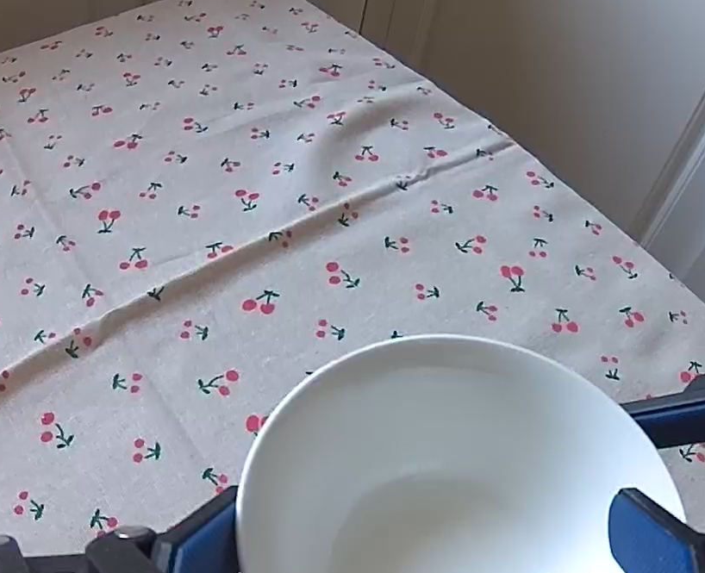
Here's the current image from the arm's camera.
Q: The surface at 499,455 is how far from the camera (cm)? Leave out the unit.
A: 17.5
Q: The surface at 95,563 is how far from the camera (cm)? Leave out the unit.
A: 8.8
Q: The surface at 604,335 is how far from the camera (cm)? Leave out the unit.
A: 29.8
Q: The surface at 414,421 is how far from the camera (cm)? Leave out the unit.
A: 17.2
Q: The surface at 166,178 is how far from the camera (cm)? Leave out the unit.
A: 33.8
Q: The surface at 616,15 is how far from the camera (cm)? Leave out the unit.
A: 65.3
